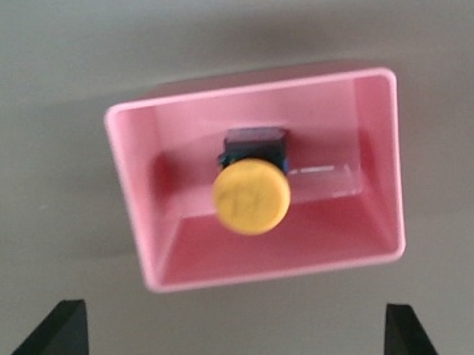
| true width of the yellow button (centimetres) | 4 |
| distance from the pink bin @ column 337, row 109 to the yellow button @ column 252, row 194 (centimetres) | 10 |
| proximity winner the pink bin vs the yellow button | yellow button |
